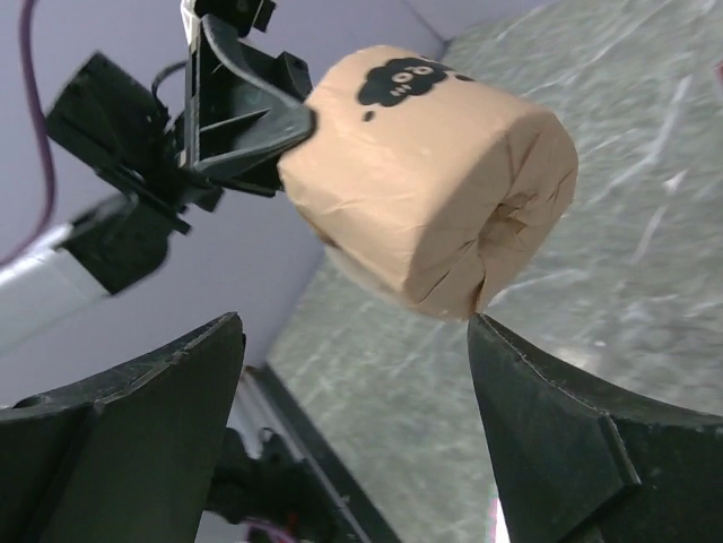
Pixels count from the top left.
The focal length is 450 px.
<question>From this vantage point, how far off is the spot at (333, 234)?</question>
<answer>216 millimetres</answer>
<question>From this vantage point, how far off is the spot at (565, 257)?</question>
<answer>441 millimetres</answer>
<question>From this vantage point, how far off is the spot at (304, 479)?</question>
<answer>557 millimetres</answer>
